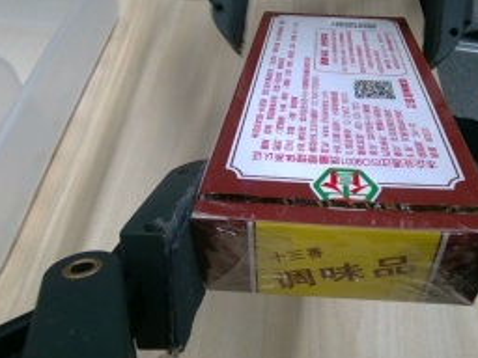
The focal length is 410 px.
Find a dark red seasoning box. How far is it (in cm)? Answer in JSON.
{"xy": [344, 213], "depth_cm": 7.5}
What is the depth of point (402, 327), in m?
0.18
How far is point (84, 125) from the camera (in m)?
0.22
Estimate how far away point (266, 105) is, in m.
0.10
